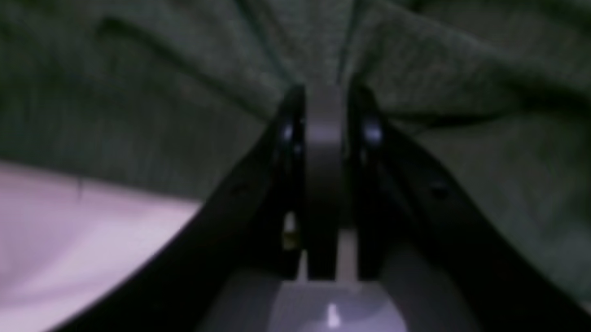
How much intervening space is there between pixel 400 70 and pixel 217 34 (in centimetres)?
6.4

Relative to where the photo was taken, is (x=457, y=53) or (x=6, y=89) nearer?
(x=457, y=53)

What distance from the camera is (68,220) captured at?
0.191 metres

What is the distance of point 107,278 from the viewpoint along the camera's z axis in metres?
0.194

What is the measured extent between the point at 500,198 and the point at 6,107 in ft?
0.607

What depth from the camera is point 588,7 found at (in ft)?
0.438

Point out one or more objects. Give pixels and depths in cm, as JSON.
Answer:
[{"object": "t-shirt", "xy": [548, 109], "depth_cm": 14.2}]

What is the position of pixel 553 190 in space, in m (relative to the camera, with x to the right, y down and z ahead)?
(0.085, 0.008, 0.140)

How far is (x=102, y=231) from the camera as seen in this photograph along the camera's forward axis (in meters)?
0.189

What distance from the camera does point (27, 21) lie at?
17.0cm

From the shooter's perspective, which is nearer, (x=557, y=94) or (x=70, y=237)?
(x=557, y=94)

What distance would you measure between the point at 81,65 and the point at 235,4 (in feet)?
0.209

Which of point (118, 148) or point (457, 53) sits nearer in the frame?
point (457, 53)

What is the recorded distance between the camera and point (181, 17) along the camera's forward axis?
15.8 cm

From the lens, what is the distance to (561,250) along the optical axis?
138 millimetres

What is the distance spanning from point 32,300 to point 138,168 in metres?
0.084

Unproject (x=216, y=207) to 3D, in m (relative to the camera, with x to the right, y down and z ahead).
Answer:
(-0.014, 0.007, 0.081)

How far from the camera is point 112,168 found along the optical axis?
7.03 inches
